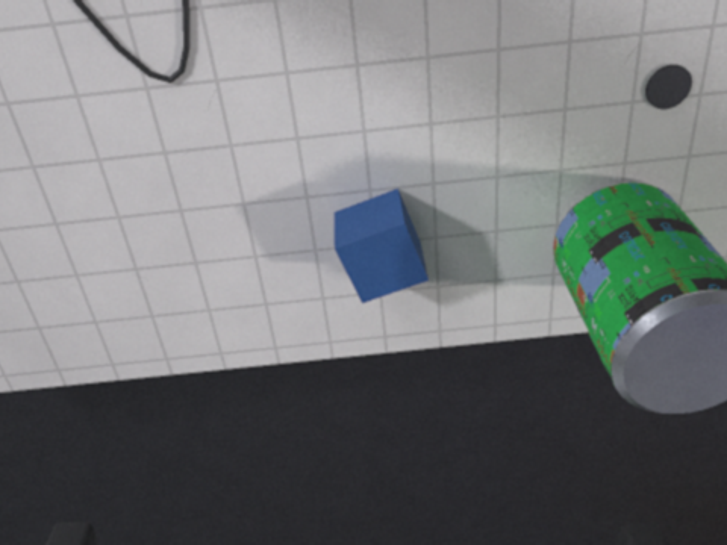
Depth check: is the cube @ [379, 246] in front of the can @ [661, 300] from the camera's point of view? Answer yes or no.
No.
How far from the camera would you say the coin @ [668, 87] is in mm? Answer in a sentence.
From the lens, the coin @ [668, 87] is about 358 millimeters away.
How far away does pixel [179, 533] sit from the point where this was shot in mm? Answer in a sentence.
Pixel [179, 533] has a depth from the camera of 1780 millimeters.
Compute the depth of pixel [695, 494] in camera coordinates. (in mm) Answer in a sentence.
Judging by eye, pixel [695, 494] is 1783 millimeters from the camera.
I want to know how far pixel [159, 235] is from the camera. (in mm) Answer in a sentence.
From the viewpoint of this photo, pixel [159, 235] is 396 millimeters away.
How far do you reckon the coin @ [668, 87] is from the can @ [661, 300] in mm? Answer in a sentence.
The segment joining the coin @ [668, 87] and the can @ [661, 300] has a length of 121 millimeters.
